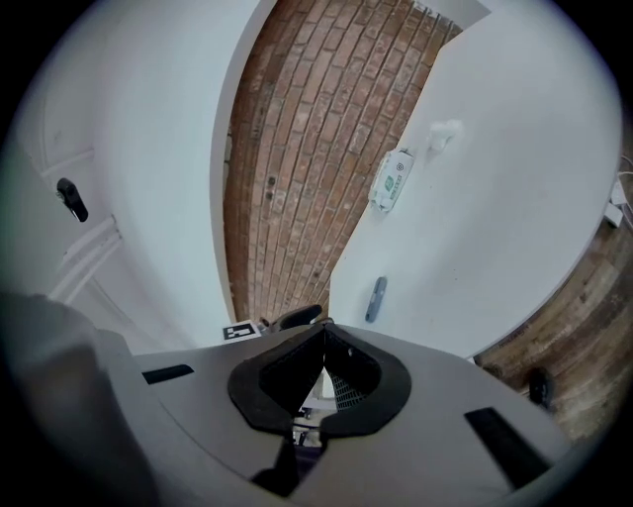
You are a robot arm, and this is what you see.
The estimated depth of the wipes pack at pixel (393,180) from the camera is 343 mm.
The estimated depth of pixel (260,234) from the camera is 772 mm.
The estimated depth of the knife at pixel (376,296) from the camera is 311 mm.
The estimated depth of pixel (337,167) from the camera is 552 mm.
The estimated depth of pixel (339,197) from the camera is 624 mm.
The estimated depth of pixel (251,283) from the camera is 1029 mm.
Between pixel (440,332) and pixel (361,203), the more distant from the lens is pixel (361,203).
The distance between the lens and pixel (435,330) is 157 mm.
